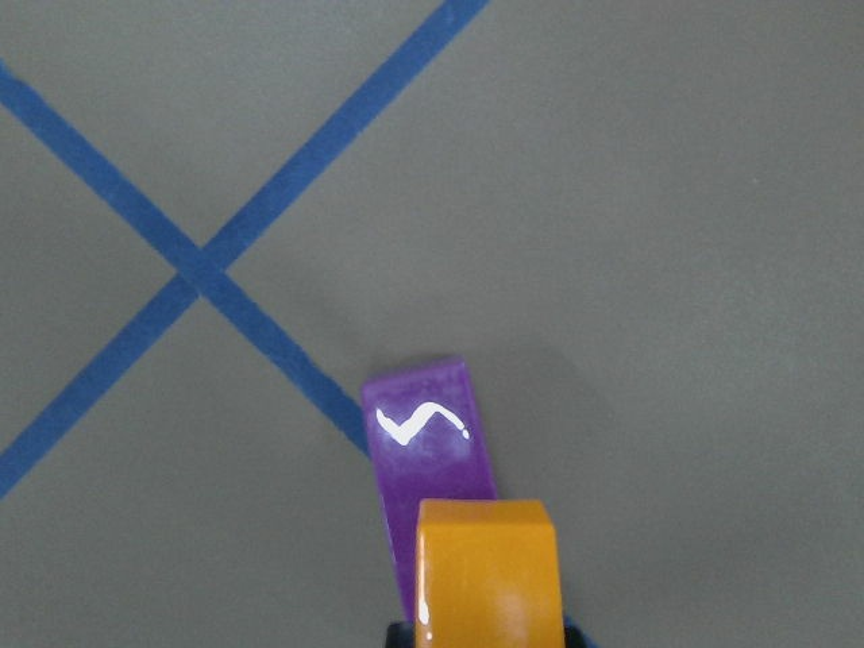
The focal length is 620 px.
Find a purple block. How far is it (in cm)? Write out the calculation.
Pixel: (432, 446)
Edges: (380, 498), (491, 474)
Size in the image = sqrt((491 - 380)**2 + (498 - 474)**2) = 114 px
Physical size ~ 3.2 cm
Depth = focal length * physical size / size in the image = 620 * 3.2 / 114 = 17.4 cm
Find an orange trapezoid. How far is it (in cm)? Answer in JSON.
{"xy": [486, 574], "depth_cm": 13.6}
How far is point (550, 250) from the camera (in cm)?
19.4
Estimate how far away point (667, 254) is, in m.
0.194
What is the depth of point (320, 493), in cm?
19.7
